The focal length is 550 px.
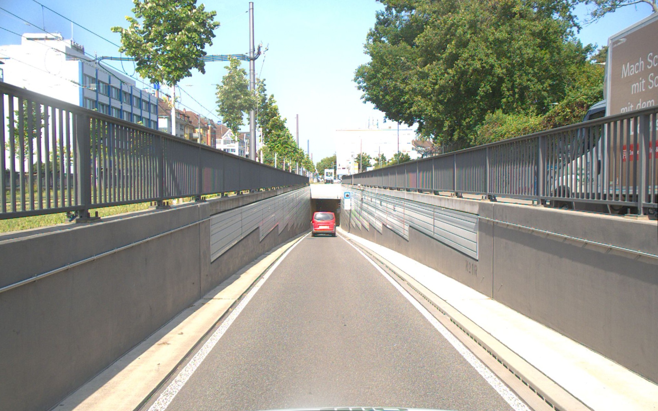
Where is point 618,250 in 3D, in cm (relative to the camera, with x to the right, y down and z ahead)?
(278, 45, 542)

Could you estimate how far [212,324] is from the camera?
7099 mm

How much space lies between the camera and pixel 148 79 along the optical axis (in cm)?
1342

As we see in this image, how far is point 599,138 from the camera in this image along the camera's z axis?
6.20 meters

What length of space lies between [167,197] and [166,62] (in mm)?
6397

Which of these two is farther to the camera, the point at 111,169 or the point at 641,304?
the point at 111,169

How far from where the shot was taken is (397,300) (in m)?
9.43

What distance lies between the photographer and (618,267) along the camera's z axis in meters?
5.43

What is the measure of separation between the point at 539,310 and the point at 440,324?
4.32 ft

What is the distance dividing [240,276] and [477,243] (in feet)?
17.2

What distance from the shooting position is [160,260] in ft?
22.0

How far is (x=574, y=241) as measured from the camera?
6.32 m

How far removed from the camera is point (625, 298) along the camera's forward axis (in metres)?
5.26

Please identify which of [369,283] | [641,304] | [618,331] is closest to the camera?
[641,304]

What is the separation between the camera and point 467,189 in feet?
39.1

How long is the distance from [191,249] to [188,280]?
459 millimetres

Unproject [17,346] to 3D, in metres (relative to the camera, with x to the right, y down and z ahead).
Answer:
(-2.02, 0.87, 3.53)

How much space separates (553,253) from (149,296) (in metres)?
4.88

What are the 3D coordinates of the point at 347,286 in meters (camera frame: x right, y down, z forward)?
(0.26, 1.64, 11.24)

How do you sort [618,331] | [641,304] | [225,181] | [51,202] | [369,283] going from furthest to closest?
[225,181] > [369,283] > [618,331] > [641,304] > [51,202]

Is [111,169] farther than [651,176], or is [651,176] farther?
[111,169]

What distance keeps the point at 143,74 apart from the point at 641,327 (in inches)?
471

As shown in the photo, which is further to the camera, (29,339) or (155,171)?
(155,171)
